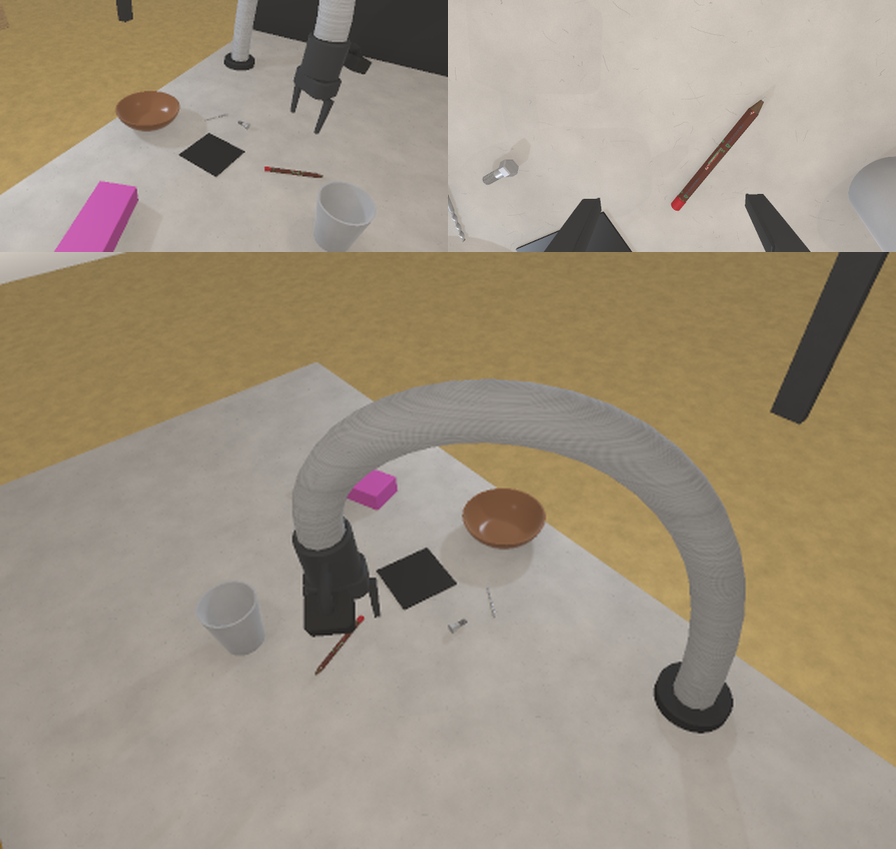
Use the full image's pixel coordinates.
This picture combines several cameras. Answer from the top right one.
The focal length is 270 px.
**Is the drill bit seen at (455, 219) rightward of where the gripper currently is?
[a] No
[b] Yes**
a

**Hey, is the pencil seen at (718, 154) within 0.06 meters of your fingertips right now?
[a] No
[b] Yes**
a

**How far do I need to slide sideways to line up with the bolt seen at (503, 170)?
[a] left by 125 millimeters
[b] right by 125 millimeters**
a

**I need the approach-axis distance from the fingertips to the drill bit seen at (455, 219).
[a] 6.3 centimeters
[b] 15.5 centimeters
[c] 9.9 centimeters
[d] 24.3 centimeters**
c

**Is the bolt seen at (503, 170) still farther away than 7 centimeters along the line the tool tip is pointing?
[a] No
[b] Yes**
b

